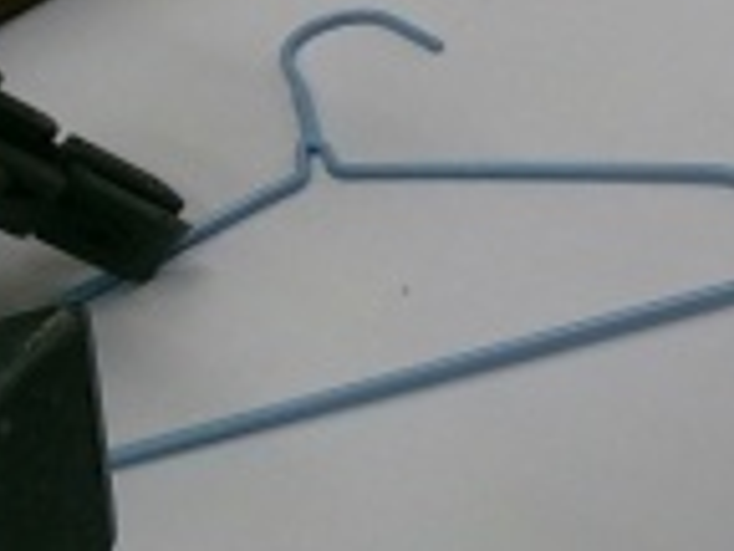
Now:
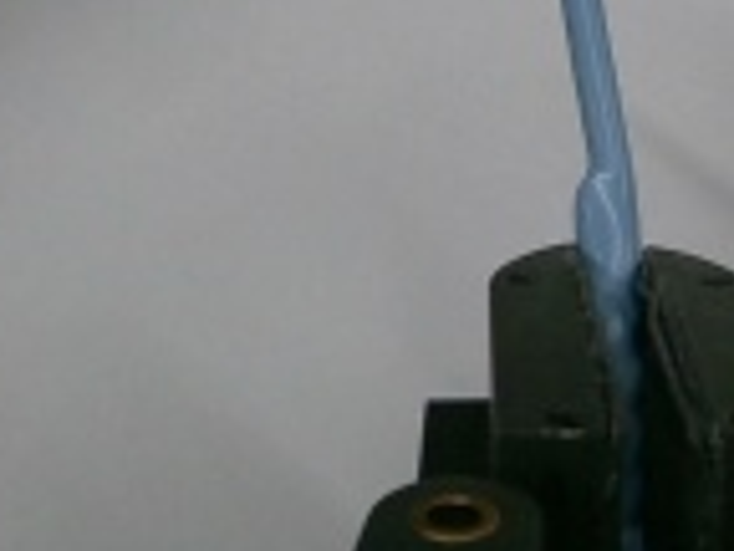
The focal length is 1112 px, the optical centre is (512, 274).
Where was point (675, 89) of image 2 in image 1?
[318, 61]
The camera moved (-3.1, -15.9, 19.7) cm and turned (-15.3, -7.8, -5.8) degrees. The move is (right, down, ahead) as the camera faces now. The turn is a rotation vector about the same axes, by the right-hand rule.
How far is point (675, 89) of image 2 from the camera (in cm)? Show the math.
Match in image 1: (318, 61)
Lens distortion: small
With the camera's turn undone = (318, 61) rotated by (15.3, 7.8, 5.8) degrees = (501, -279)
Shift in y = -279 − 89 = -368 px
Pixels from centre = -279 − 274 = -553 px
Depth = (focal length × move down − pixels from centre × move ahead) / shift = (1112 × (-15.9) − (-553) × 19.7) / (-368) = (-17680.8 − (-10894.1)) / (-368) = -6786.7 / (-368) = 18.4 cm
